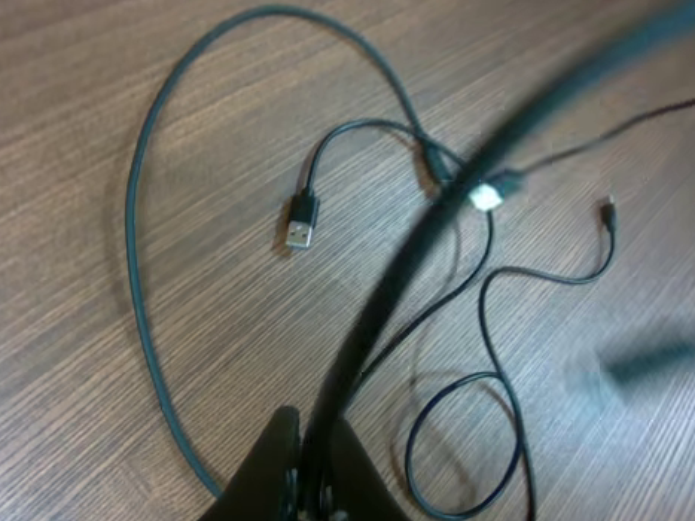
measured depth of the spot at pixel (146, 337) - 21 centimeters.
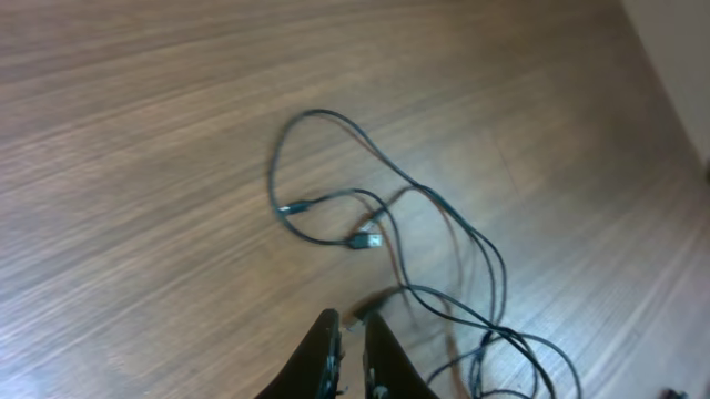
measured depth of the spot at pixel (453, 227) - 39 centimeters.
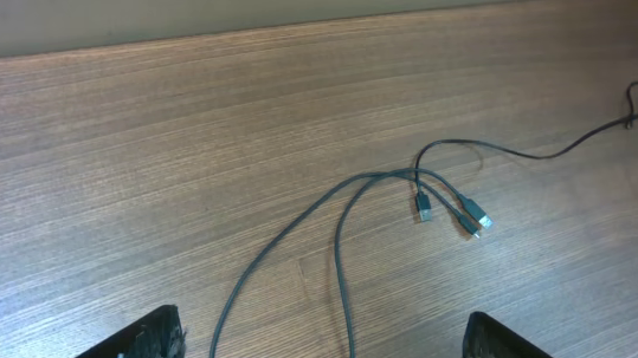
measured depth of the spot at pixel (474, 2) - 58 centimeters.
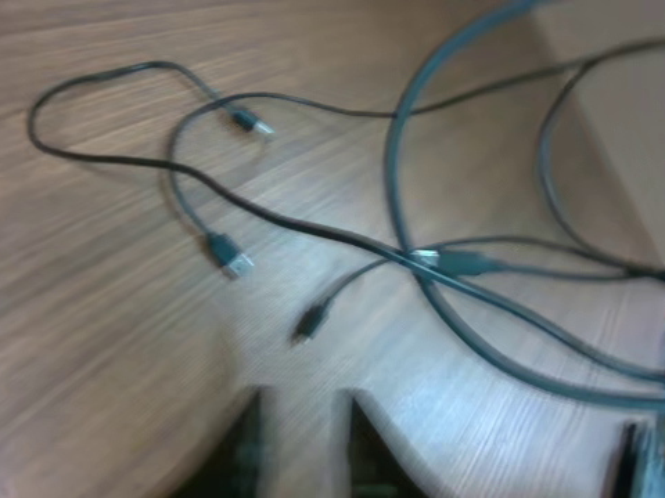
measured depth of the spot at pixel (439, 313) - 41 centimeters.
